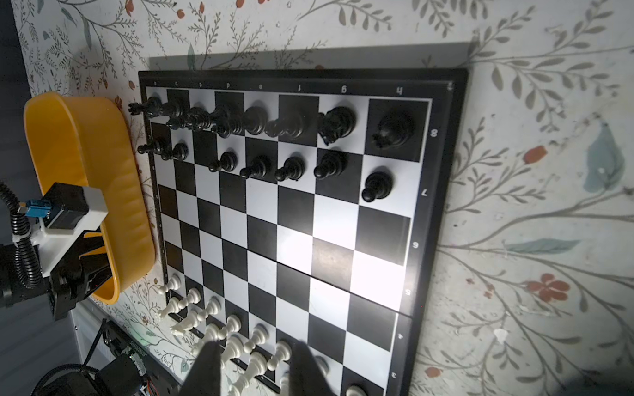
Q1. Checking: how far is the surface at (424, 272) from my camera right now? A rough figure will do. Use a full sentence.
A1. Measured from the camera, the surface at (424, 272) is 21 cm away.

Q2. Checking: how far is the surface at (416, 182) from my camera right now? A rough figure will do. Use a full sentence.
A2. Measured from the camera, the surface at (416, 182) is 19 cm away.

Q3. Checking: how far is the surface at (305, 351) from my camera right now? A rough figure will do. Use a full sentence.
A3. Measured from the camera, the surface at (305, 351) is 9 cm away.

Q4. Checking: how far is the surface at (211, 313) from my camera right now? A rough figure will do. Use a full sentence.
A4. Measured from the camera, the surface at (211, 313) is 31 cm away.

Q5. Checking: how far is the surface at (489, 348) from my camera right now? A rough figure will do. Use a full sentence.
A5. Measured from the camera, the surface at (489, 348) is 22 cm away.

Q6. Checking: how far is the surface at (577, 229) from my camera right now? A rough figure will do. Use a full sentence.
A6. Measured from the camera, the surface at (577, 229) is 18 cm away.

